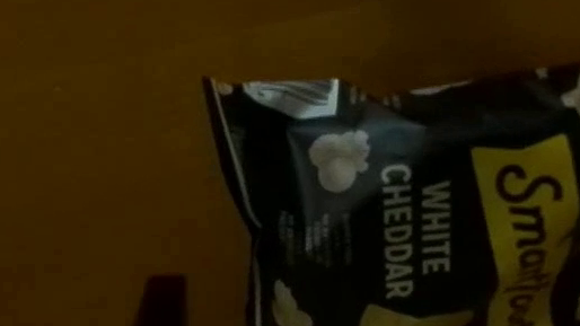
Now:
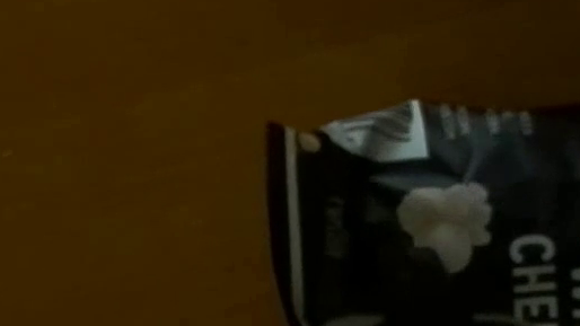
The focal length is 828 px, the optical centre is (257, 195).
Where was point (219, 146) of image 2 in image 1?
[200, 89]
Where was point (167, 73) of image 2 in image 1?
[165, 36]
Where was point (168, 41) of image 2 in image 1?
[166, 14]
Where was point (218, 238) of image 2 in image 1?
[199, 158]
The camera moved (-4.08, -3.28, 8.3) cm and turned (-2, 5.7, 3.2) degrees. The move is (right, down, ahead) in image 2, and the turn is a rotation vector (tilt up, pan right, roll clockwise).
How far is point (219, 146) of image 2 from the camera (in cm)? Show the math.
Match in image 1: (200, 89)
Lens distortion: small
Corrected for the turn = (200, 89) rotated by (2, -5.7, -3.2) degrees = (109, 64)
Parallax in x = 109 - 219 = -110 px
Pixels from centre = 109 - 257 = -148 px
Depth = (focal length * move right - pixels from centre * move ahead) / parallax = (828 * (-4.08) - (-148) * 8.3) / (-110) = (-3378.24 - (-1228.4)) / (-110) = -2149.84 / (-110) = 19.5 cm
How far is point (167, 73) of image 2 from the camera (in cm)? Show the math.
Match in image 1: (165, 36)
Lens distortion: small
Corrected for the turn = (165, 36) rotated by (2, -5.7, -3.2) degrees = (70, 11)
Parallax in x = 70 - 167 = -97 px
Pixels from centre = 70 - 257 = -187 px
Depth = (focal length * move right - pixels from centre * move ahead) / parallax = (828 * (-4.08) - (-187) * 8.3) / (-97) = (-3378.24 - (-1552.1)) / (-97) = -1826.14 / (-97) = 18.8 cm
